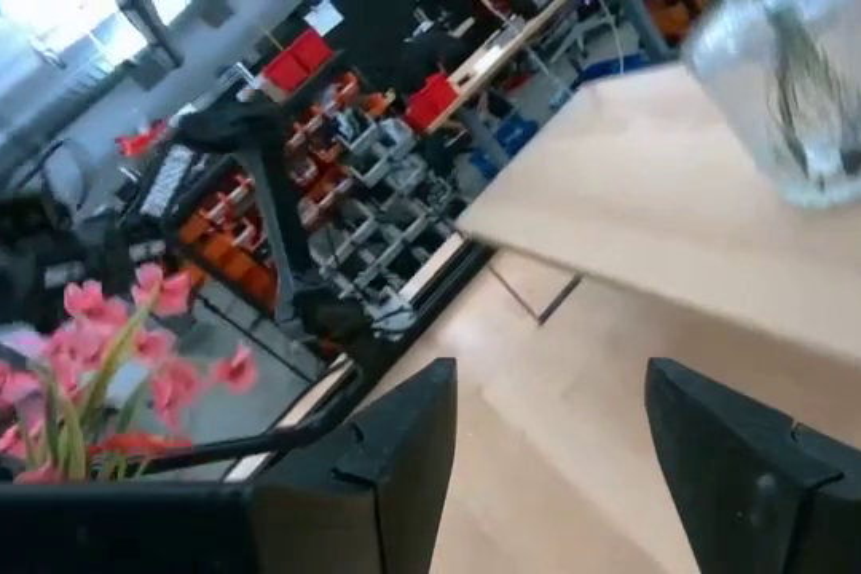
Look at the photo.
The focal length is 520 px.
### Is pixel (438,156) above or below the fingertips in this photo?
above

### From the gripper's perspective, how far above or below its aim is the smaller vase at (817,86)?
up: 5.9 centimeters

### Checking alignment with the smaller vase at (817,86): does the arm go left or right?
right

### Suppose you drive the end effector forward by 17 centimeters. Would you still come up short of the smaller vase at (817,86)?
nope

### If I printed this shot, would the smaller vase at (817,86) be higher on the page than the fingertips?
yep

